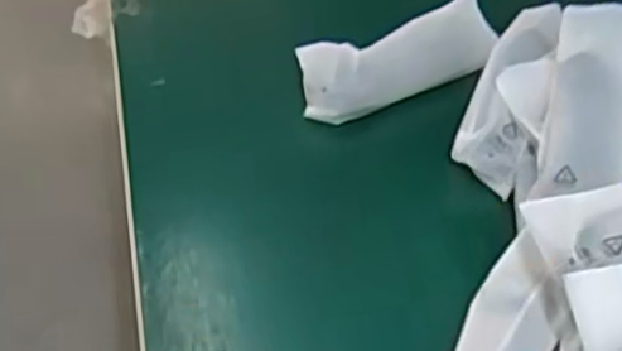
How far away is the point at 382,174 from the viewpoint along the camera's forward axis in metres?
0.608

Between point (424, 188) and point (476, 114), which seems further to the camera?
point (424, 188)

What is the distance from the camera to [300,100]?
1.883 ft

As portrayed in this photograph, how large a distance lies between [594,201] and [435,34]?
17.5 centimetres

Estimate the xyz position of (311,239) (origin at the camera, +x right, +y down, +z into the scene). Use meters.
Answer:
(0.000, 0.048, 0.655)

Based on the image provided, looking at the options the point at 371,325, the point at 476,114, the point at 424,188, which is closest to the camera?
the point at 476,114

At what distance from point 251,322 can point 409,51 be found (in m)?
0.272

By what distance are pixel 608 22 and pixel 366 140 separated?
167 millimetres

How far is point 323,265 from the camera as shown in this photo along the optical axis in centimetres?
66.5

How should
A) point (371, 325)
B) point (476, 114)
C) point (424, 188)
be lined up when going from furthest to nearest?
point (371, 325) > point (424, 188) > point (476, 114)

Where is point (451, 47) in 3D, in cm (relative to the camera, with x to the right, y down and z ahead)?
(9.2, -8.5, 57.9)

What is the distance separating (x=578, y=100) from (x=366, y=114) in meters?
0.129

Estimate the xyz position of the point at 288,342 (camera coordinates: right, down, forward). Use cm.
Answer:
(-1.9, 13.7, 70.7)

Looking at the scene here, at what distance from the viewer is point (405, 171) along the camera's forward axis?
606 mm

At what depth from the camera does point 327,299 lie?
67.7cm

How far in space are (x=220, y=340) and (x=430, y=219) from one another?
217 millimetres

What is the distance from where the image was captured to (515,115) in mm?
546

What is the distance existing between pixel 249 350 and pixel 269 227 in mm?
128

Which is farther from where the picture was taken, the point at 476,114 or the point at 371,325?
the point at 371,325

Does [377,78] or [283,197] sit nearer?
[377,78]

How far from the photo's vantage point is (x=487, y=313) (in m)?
0.436

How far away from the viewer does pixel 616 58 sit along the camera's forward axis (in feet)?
1.701

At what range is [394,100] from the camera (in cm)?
58.9
